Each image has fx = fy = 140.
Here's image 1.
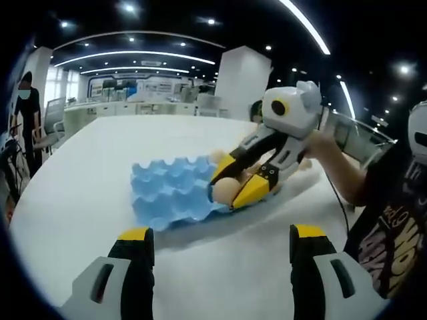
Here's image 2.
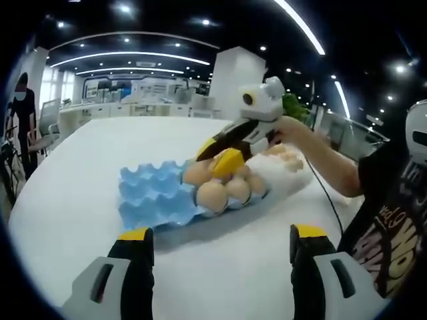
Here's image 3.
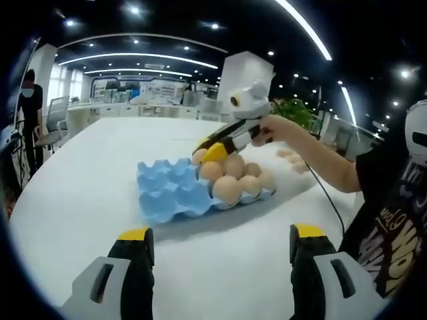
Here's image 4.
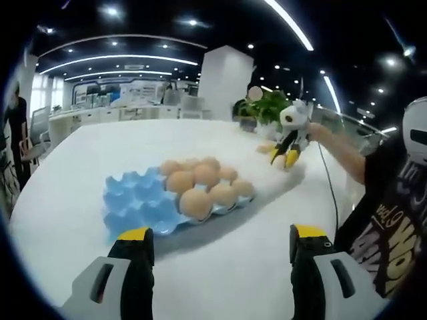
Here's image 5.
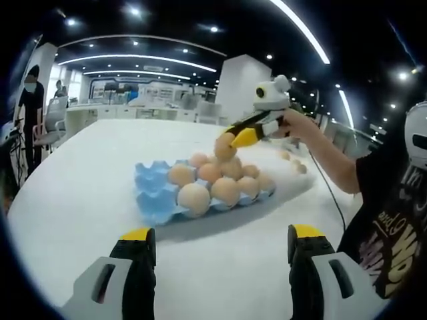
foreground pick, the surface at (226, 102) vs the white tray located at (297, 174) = white tray located at (297, 174)
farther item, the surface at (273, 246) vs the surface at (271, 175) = surface at (271, 175)
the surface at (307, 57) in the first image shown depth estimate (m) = 2.41
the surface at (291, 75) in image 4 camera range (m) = 3.25
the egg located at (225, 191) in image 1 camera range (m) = 0.17
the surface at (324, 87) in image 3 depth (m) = 2.85
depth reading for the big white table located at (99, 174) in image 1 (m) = 0.21
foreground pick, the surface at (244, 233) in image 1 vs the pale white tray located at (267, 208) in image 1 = surface at (244, 233) in image 1
